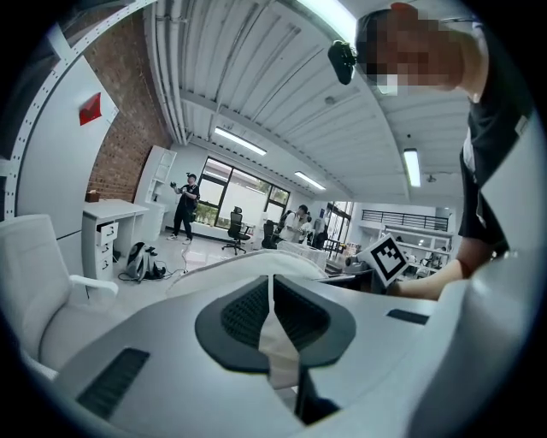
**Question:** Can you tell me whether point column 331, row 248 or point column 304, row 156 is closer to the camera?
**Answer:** point column 304, row 156

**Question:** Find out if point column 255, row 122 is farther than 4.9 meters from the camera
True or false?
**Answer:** false

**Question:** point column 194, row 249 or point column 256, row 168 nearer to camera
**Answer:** point column 194, row 249

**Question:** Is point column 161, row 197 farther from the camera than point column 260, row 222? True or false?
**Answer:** false

